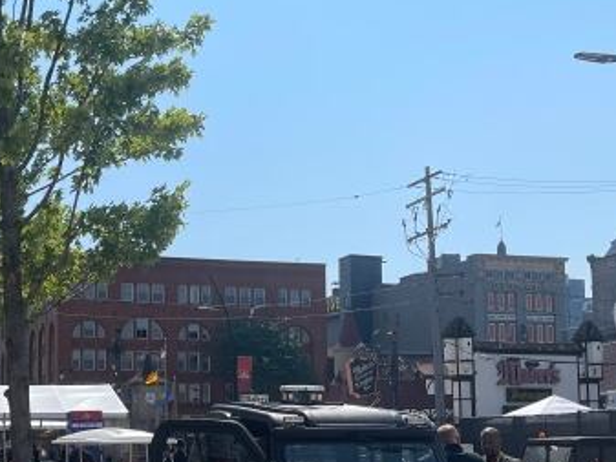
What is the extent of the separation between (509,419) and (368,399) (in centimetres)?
3154

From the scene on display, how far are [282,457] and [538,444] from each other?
1609 cm

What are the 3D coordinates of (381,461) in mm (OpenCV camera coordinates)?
(626, 1966, 10109)

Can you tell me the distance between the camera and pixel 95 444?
871 inches

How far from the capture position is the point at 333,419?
33.9 ft

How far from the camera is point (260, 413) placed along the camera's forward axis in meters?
10.5

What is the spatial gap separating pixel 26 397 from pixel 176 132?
286 cm

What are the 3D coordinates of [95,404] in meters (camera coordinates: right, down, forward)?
(-6.39, 5.23, 35.10)

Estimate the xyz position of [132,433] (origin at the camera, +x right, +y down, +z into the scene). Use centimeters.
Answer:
(-324, 376, 2159)

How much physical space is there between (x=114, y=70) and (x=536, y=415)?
26.1m

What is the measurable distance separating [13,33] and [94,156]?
4.26 ft

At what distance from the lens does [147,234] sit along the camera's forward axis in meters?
11.3

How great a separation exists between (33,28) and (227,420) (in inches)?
152

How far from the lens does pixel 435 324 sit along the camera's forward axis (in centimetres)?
4267

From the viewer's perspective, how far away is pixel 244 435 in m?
9.91

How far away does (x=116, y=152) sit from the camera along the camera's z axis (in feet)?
35.1

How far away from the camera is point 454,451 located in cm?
1143

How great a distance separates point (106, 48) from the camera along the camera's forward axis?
33.6ft
